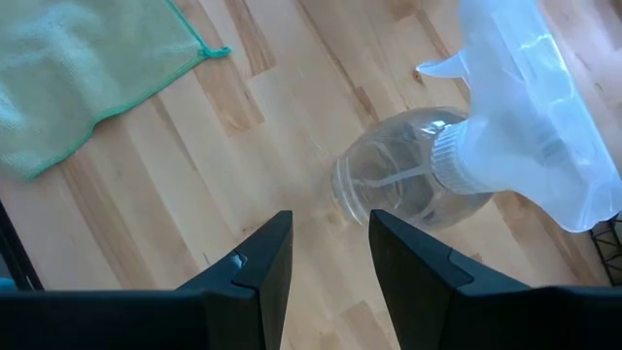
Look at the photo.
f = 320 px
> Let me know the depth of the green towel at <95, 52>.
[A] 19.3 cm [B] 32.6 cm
B
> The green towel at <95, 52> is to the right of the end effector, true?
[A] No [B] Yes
A
